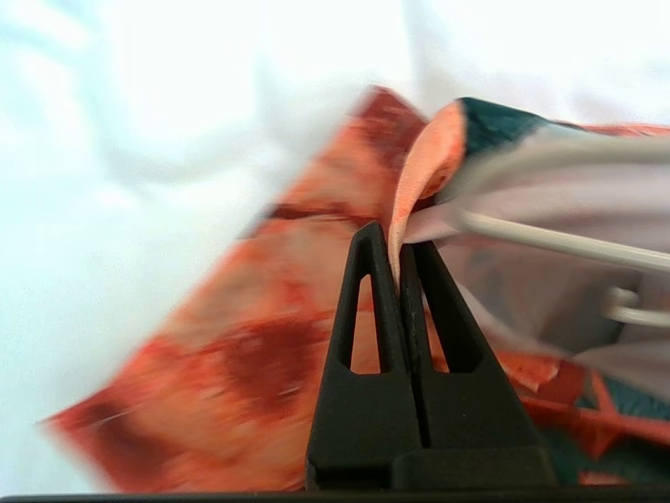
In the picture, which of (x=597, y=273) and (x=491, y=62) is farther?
(x=491, y=62)

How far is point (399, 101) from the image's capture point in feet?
0.551

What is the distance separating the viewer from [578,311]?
0.151m

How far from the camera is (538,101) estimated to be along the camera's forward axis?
0.560ft

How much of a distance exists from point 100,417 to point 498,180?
0.514 ft

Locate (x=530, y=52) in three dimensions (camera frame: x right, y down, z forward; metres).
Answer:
(0.074, -0.075, 0.170)

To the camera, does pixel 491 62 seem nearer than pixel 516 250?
No

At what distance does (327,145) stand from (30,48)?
109mm

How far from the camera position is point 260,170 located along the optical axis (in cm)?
16.7

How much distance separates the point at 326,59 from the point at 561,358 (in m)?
0.135

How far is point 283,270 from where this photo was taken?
163 mm

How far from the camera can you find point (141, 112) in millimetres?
165

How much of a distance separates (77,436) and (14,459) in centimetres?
2.6

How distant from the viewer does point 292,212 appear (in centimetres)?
16.7

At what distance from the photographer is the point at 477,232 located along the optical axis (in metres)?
0.140

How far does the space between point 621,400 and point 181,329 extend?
0.507 feet

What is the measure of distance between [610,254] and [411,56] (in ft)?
0.318

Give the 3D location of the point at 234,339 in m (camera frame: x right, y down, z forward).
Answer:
(-0.035, 0.031, 0.160)

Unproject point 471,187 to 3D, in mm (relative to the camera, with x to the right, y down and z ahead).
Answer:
(44, -20, 145)

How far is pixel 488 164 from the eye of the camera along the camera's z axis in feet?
0.472
